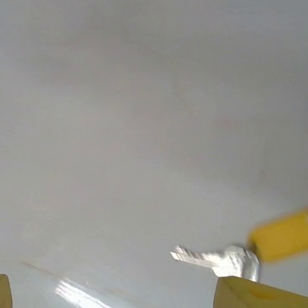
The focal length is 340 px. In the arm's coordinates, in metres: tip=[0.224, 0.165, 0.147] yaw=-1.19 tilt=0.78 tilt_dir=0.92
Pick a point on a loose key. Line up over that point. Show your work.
Loose key: pixel (253, 251)
Going straight down, the gripper lands at: (211, 257)
Gap right in the image ≈ 0.025 m
Gap up in the image ≈ 0.004 m
Image right, in the arm's axes = (cos(yaw), sin(yaw)) = (cos(-1.19), sin(-1.19)) = (0.372, -0.928)
Image up, in the arm's axes = (-sin(yaw), cos(yaw)) = (0.928, 0.372)
Move = gap right × image right + gap up × image up = 0.025 × (0.372, -0.928) + 0.004 × (0.928, 0.372) = (0.013, -0.022) m
Target = tip + move = (0.224, 0.165) + (0.013, -0.022) = (0.237, 0.143) m
Length of the move = √(0.013² + (-0.022)²) = 0.026 m
Lined up to begin with (within 0.02 m)? 0.026 ≥ 0.02, so no
